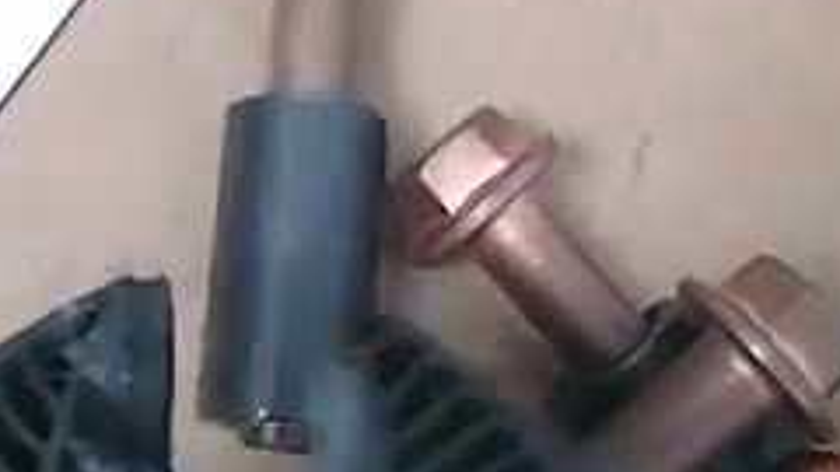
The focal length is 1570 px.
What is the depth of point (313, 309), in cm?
15.7
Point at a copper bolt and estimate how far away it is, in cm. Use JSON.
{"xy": [463, 201], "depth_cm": 16.5}
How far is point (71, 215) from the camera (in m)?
0.174
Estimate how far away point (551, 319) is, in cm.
16.9
